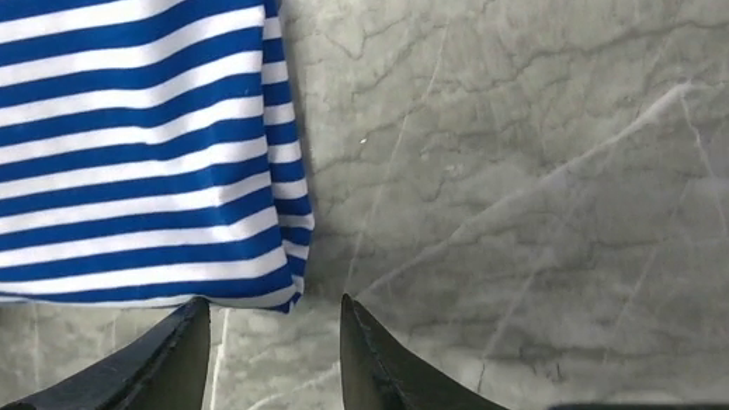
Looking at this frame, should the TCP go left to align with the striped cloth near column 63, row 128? Yes
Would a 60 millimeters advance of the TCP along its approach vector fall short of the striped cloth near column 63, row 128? No
